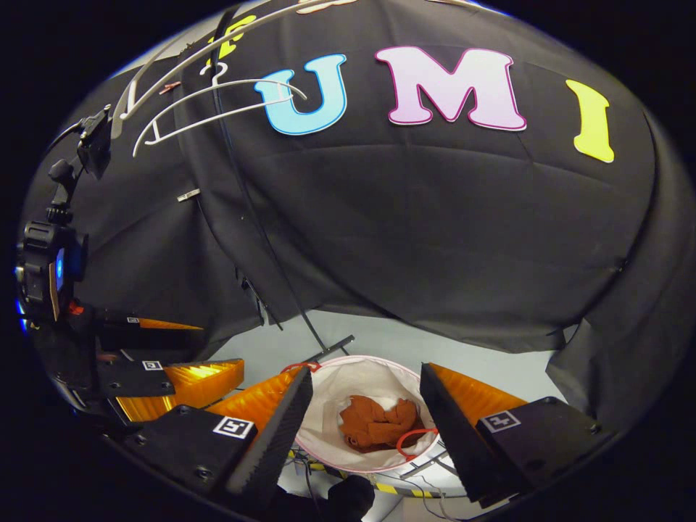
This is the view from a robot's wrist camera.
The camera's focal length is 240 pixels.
<question>camera to the spot at (237, 289) distance pls
[1] 26 inches [2] 14 inches [3] 90 inches [4] 48 inches</question>
<answer>4</answer>
<question>Between the spot at (476, 151) and the spot at (405, 227), which is nearer the lens?
[1] the spot at (405, 227) [2] the spot at (476, 151)</question>
<answer>2</answer>
<question>please estimate depth for the spot at (213, 336)
[1] 49 inches [2] 27 inches [3] 167 inches [4] 91 inches</question>
<answer>1</answer>
<question>does the spot at (388, 410) sit closer to the lens than the spot at (464, 125) does
[1] Yes [2] No</question>
<answer>2</answer>
<question>In the actual world, the spot at (405, 227) is how far from the spot at (213, 336)?
[1] 98 inches [2] 54 inches [3] 179 inches [4] 326 inches</question>
<answer>2</answer>
